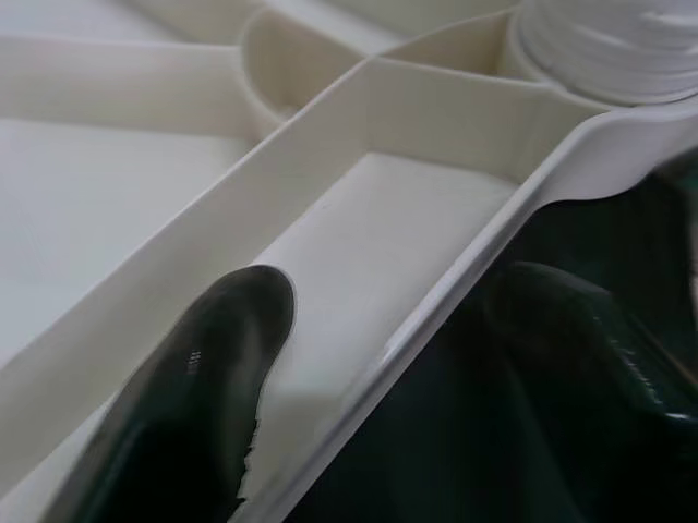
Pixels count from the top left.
Query: Does point column 190, row 232 fall at a range of less than 3 inches from the camera?
Result: No
Query: How long would a straight line from point column 485, row 169 to point column 533, row 396 be? No need to be exact. Use a full sentence.
Result: In the real scene, point column 485, row 169 and point column 533, row 396 are separated by 3 inches, point to point.
Query: Tell me if point column 286, row 254 is nearer to the camera than 6.9 inches.
Result: Yes
Query: How far is point column 672, row 121 away from point column 286, row 254? No need to be exact. Use a full sentence.
Result: A straight line from point column 672, row 121 to point column 286, row 254 would be 4 inches long.
Query: How far is point column 241, row 282 away from point column 422, row 434? No need to be exact. Use a full sentence.
Result: In the real scene, point column 241, row 282 and point column 422, row 434 are separated by 2 inches, point to point.
Query: Point column 485, row 169 or point column 422, row 434: which one is nearer the camera? Use a full sentence.
Result: Checking point column 485, row 169 against point column 422, row 434, the one with less depth is point column 422, row 434.
Query: Say which is more distant from the camera: point column 533, row 396 or point column 672, row 121. Use a full sentence.
Result: Comparing how far point column 533, row 396 and point column 672, row 121 are from the camera, the farther is point column 672, row 121.
